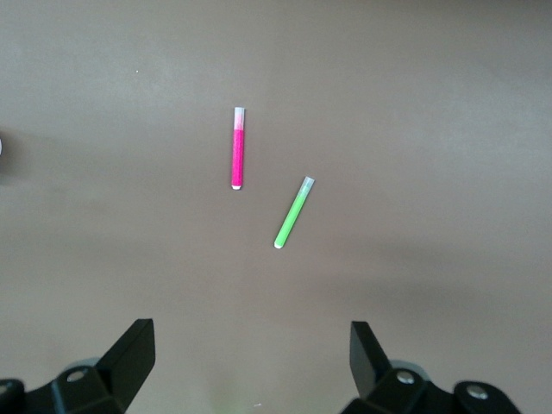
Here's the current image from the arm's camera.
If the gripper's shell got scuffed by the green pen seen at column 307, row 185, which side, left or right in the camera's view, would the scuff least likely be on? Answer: left
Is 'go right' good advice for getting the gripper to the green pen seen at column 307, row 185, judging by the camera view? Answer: yes
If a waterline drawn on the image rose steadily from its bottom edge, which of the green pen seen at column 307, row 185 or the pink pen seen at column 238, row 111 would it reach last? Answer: the pink pen
